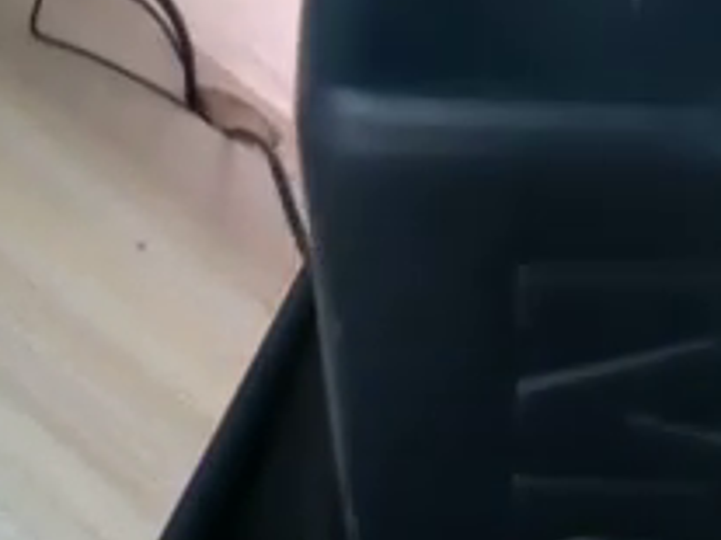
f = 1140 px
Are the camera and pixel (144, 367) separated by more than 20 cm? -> yes
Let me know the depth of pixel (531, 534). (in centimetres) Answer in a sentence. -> Pixel (531, 534) has a depth from the camera of 6.4 cm.
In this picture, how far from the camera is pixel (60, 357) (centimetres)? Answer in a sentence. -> In this image, the depth of pixel (60, 357) is roughly 33.4 cm.
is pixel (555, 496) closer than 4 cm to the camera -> no
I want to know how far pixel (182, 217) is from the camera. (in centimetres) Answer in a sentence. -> Pixel (182, 217) appears at a camera distance of 43.2 cm.
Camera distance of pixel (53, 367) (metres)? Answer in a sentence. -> The depth of pixel (53, 367) is 0.328 m.
